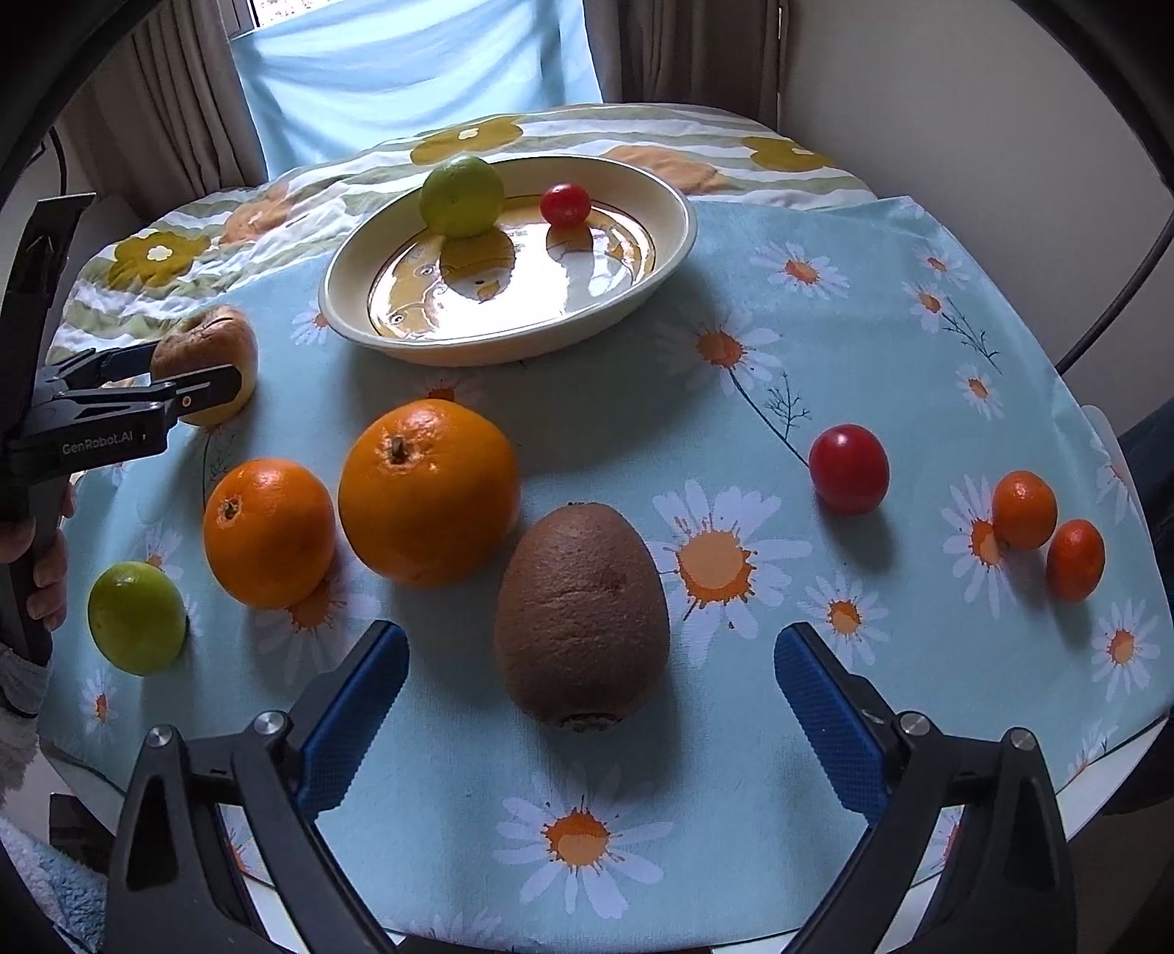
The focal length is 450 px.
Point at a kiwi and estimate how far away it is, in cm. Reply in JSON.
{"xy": [580, 627], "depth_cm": 10.7}
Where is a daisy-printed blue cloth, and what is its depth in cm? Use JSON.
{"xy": [687, 826], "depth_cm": 11.0}
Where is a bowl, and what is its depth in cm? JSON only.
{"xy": [523, 289], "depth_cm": 20.9}
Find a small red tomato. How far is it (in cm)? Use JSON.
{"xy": [850, 465], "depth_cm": 13.7}
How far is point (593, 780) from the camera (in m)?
0.120
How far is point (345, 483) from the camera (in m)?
0.122
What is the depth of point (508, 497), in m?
0.135
